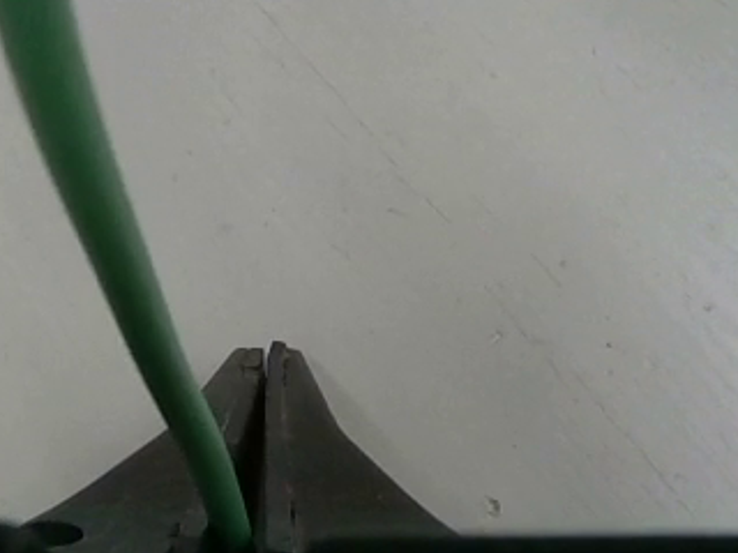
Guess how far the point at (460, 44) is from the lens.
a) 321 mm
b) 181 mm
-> b)
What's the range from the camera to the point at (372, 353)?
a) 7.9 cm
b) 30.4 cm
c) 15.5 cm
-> c)
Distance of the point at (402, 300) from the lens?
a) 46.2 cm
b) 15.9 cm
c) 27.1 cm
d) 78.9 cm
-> b)
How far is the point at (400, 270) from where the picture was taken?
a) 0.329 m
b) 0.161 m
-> b)
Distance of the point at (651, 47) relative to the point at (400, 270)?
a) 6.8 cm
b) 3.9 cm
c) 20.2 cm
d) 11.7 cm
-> a)
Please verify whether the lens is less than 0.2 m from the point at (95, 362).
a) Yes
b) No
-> a)
